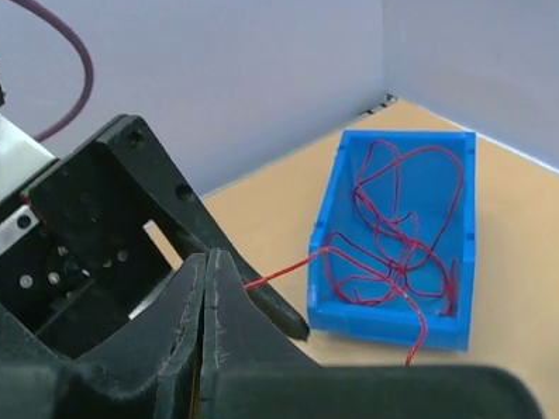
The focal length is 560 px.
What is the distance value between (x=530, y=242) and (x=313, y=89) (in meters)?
0.40

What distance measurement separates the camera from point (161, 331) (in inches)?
3.57

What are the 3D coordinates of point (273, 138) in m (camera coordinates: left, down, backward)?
(0.010, -0.114, -0.895)

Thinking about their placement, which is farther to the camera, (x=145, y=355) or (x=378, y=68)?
(x=378, y=68)

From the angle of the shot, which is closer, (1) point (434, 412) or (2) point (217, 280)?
(1) point (434, 412)

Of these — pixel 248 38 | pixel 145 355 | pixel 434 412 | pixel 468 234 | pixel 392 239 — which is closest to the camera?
pixel 434 412

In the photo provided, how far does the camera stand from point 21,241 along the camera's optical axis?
8.61 inches

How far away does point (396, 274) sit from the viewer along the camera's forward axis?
0.64 metres

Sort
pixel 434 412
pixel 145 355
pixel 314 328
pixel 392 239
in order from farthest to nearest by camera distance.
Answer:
pixel 392 239, pixel 314 328, pixel 145 355, pixel 434 412

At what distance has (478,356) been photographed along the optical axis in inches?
21.94

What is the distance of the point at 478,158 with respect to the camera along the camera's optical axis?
787mm

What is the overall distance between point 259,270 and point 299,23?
37.6 centimetres

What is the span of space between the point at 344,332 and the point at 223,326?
0.49m

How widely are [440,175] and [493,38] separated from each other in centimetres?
21.6

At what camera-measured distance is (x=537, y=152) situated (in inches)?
30.55

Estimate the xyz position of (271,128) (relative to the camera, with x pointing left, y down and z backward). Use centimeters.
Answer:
(1.5, -12.8, -88.2)

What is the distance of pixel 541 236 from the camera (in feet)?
2.18

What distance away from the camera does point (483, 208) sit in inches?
28.01

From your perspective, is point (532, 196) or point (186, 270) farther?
point (532, 196)

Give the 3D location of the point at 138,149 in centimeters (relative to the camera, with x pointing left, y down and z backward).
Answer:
(6.2, -2.6, -23.9)

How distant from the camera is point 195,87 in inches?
30.34

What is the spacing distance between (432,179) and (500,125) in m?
0.20

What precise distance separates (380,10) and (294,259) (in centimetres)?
44.8
